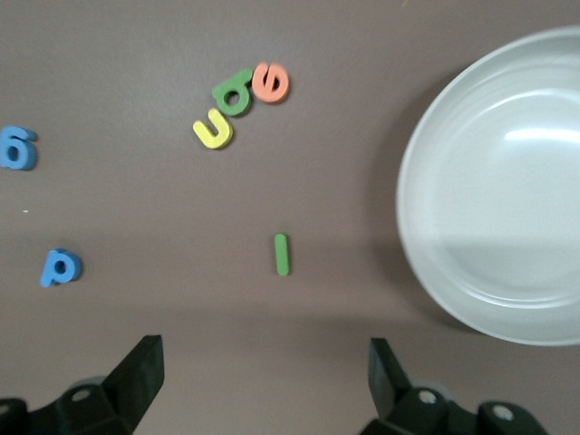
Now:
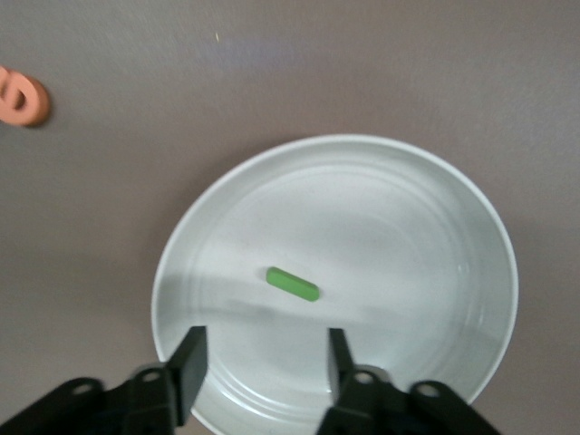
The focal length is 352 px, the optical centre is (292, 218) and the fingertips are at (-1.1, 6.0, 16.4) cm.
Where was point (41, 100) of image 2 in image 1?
[287, 79]
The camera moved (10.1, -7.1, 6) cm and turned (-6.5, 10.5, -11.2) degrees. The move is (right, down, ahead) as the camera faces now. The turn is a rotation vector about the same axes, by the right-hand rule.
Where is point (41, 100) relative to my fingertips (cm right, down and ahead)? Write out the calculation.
In image 1: (287, 79)
Lens distortion: small
Corrected for the turn = (287, 79) rotated by (6.5, -10.5, 11.2) degrees = (253, 24)
Parallax in x = 253 - 41 = 212 px
Pixels from centre = 253 - 292 = -39 px
Depth = (focal length * move right - pixels from centre * move ahead) / parallax = (352 * 10.1 - (-39) * 6) / 212 = (3555.2 - (-234)) / 212 = 3789.2 / 212 = 17.9 cm
Right of the camera: about -13.0 cm
Down from the camera: about -6.1 cm
From the fingertips = (right, down, depth) - fingertips = (-13.0, -6.1, 17.9) - (-1.1, 6.0, 16.4) = (-11.9, -12.1, 1.5) cm
Between the fingers? no
